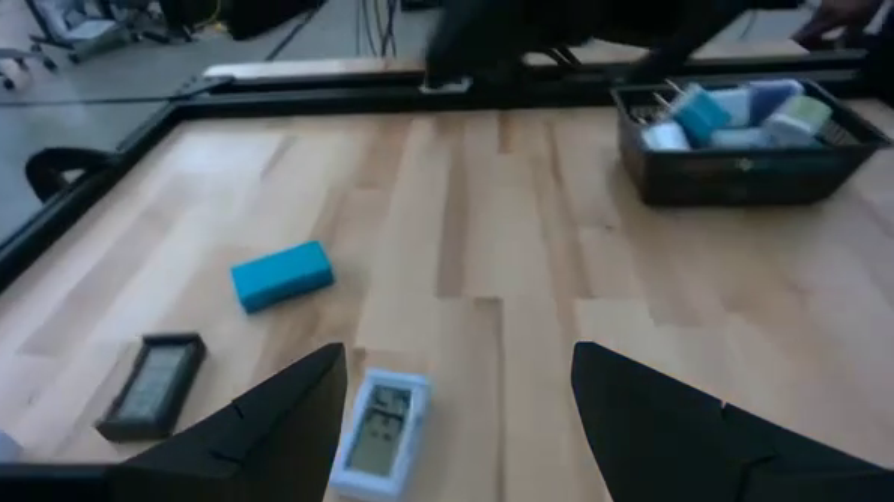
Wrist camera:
Operator: Going 10 centimeters along the direction the fingers point: short of the teal block located at (281, 277) still?
Robot: Yes.
Operator: quick check: the teal block located at (281, 277) left or right of the tool tip
Robot: Left.
